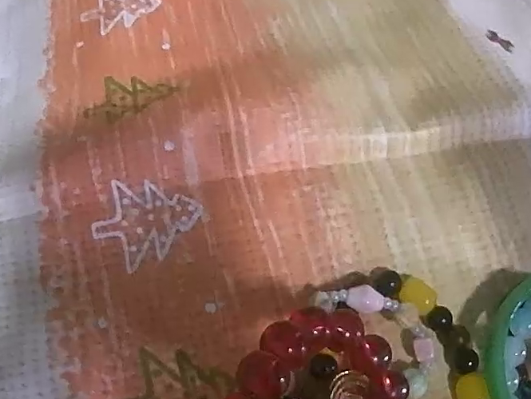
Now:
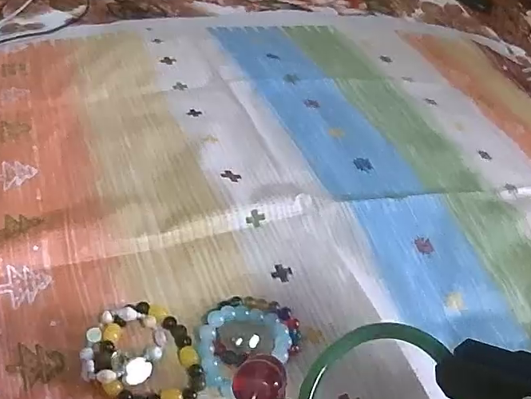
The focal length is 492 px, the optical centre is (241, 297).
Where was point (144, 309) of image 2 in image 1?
[390, 285]
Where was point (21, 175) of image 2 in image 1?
[132, 9]
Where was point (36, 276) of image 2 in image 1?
[171, 202]
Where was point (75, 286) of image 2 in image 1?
[252, 226]
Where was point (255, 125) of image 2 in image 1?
out of view
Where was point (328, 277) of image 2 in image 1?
out of view
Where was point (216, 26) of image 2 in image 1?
out of view
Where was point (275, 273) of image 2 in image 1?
out of view
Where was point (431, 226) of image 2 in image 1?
out of view
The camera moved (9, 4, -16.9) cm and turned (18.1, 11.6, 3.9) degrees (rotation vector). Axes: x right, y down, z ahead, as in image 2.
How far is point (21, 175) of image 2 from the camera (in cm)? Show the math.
In image 1: (132, 9)
Lens distortion: too large to triangulate
Estimated depth ≈ 40.7 cm
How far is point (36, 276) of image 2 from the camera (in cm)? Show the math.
In image 1: (171, 202)
Lens distortion: too large to triangulate
Estimated depth ≈ 34.7 cm
